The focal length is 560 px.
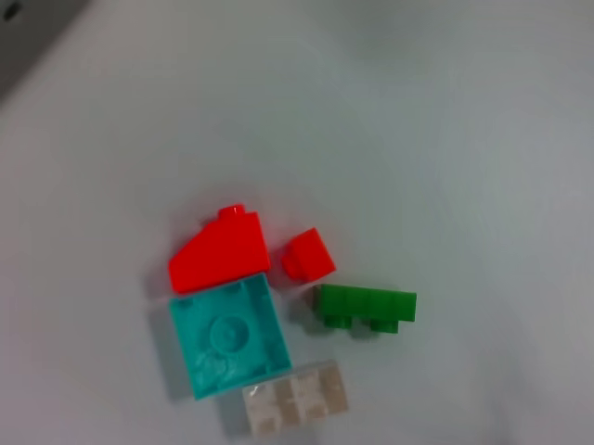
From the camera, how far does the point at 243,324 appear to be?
0.183 metres

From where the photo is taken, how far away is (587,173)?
0.701 ft

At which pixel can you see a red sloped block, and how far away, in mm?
(220, 251), 181 mm

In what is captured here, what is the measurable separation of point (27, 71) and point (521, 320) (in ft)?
0.615

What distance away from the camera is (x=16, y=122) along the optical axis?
18.9cm

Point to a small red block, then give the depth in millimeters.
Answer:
(308,255), 184 millimeters

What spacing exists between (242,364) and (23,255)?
0.079 meters

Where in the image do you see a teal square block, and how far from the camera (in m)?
(228, 337), 0.182 m

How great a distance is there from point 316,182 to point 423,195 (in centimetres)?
3.9

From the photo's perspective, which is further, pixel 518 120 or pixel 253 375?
pixel 518 120

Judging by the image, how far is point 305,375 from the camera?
183 mm

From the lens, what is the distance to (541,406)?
7.85 inches

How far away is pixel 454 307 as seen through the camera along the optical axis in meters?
0.200

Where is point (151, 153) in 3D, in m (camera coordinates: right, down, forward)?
(-0.048, -0.025, 0.194)

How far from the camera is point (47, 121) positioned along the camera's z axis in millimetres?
191

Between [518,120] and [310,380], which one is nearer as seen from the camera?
[310,380]

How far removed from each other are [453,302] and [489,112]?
72mm

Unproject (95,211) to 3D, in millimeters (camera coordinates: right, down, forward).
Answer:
(-65, -5, 189)

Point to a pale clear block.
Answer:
(296, 400)

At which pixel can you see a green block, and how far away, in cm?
(367, 308), 18.4 cm

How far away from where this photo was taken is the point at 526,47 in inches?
8.55
